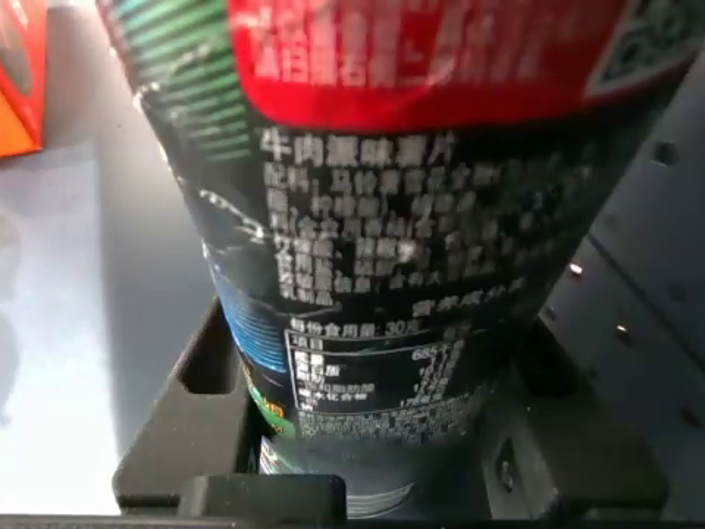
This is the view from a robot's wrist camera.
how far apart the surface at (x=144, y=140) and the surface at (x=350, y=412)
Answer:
about 0.252 m
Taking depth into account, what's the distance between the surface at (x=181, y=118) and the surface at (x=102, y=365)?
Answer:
about 0.171 m
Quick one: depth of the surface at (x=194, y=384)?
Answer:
about 0.088 m
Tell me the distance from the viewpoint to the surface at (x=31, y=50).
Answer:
about 0.283 m
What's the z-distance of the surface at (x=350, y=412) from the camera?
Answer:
about 0.077 m
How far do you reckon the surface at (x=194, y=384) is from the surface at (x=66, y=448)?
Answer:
about 0.114 m
